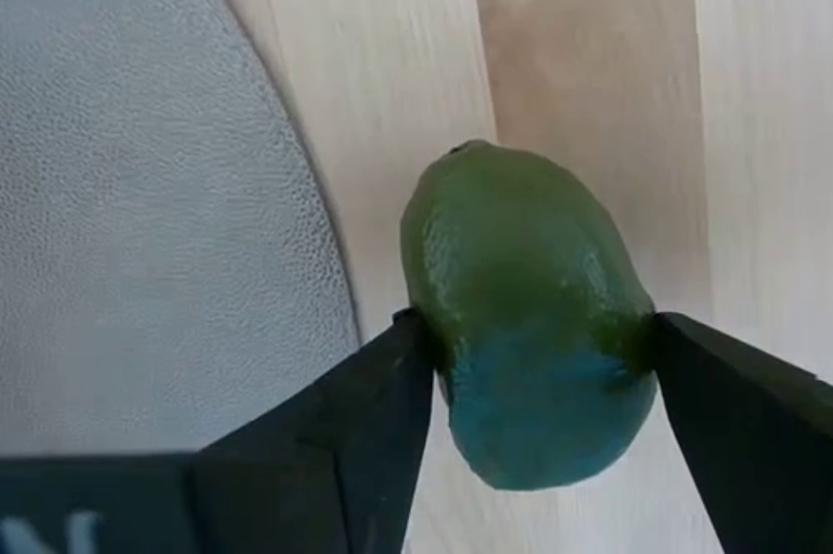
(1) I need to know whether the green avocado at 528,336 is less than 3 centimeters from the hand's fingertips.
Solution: Yes
